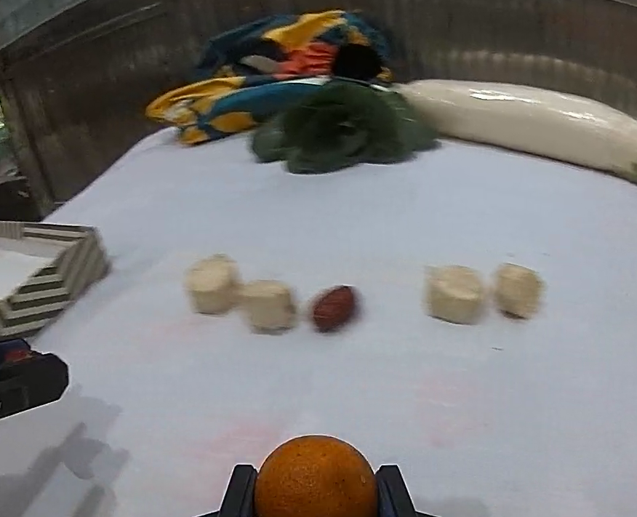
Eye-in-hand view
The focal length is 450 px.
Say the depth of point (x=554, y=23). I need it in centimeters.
49.9cm

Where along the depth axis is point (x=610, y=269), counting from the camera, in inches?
9.8in

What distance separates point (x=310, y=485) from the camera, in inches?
3.7in

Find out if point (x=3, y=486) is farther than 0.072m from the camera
yep

